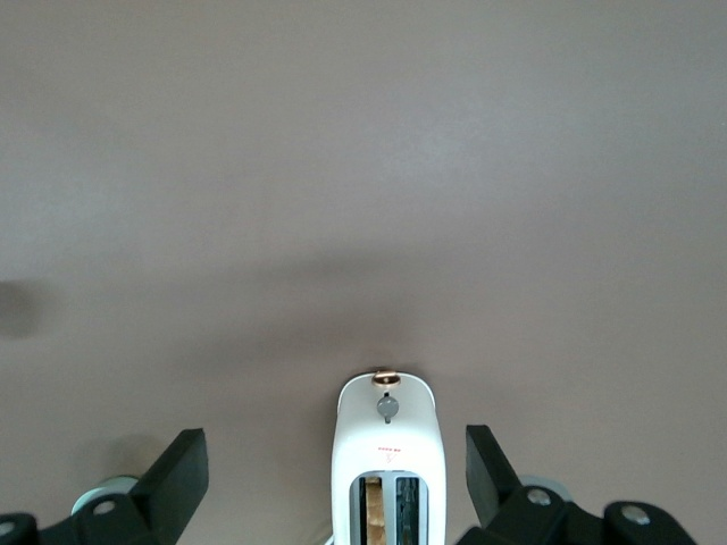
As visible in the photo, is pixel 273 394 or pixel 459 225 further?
pixel 273 394

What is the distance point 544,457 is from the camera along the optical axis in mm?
641

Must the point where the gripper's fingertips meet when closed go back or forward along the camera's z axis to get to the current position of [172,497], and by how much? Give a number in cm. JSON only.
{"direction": "back", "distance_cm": 3.9}

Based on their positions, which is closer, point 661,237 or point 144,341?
point 661,237

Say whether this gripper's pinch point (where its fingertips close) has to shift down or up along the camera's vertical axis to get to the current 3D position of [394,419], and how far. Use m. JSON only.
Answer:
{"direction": "down", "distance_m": 0.107}

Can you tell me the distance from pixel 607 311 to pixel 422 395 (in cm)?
28.0

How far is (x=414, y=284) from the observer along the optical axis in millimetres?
605

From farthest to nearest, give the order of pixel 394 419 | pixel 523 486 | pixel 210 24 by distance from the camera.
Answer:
pixel 210 24
pixel 394 419
pixel 523 486

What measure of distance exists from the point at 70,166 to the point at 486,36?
1.898ft

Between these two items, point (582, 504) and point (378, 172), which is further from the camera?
point (582, 504)

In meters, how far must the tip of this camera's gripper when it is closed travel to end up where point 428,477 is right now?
0.369

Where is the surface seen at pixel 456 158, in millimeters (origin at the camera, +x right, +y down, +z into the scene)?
(117, -151, 572)

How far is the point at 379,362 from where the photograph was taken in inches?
24.72

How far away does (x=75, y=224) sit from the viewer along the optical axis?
614 millimetres

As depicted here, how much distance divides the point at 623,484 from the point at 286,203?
63.5 centimetres

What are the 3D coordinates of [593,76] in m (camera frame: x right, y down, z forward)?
(0.284, -0.248, 0.545)

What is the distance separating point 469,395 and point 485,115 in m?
0.384

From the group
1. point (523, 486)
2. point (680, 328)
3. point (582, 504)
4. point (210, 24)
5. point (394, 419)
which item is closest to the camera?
point (523, 486)

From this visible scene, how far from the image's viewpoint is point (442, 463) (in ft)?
1.626

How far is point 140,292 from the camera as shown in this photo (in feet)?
2.057

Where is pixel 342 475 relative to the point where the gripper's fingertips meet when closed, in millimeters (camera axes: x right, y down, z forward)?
(-16, 165, 326)

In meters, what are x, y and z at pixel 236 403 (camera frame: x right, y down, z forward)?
(-0.192, 0.192, 0.651)

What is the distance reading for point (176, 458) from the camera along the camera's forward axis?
136 millimetres

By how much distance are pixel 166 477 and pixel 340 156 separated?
1.657ft

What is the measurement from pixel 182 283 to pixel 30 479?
1.384ft

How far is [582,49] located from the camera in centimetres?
54.0

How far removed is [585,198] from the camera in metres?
0.572
